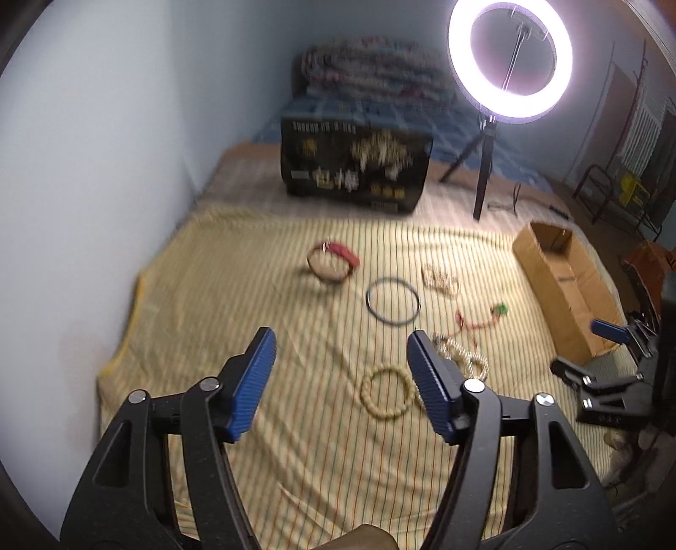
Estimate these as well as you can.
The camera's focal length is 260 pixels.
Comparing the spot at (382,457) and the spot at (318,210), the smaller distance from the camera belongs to the spot at (382,457).
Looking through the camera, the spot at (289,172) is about forty-one centimetres away.
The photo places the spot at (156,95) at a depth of twenty-five centimetres.
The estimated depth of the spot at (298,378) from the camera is twenty-five centimetres.
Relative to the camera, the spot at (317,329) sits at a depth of twenty-nine centimetres.
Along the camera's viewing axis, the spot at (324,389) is twenty-five centimetres out.
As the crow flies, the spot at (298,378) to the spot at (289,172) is thirty-two centimetres.
